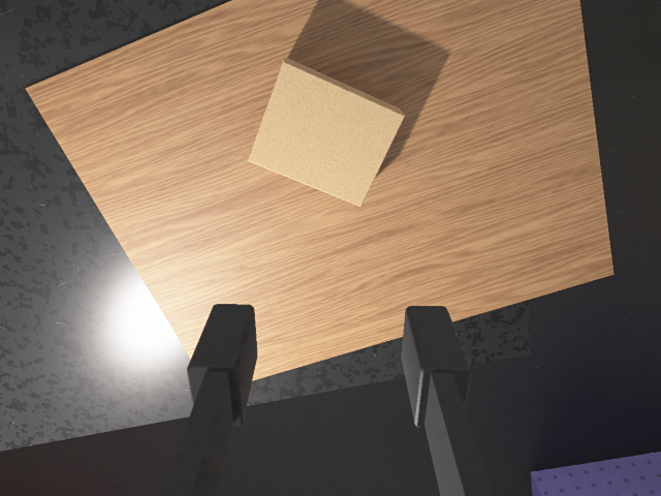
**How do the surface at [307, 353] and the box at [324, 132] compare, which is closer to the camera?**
That would be the box at [324, 132].

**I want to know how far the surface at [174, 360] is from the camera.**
484 mm from the camera.

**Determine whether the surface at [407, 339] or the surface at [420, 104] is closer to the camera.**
That's the surface at [407, 339].

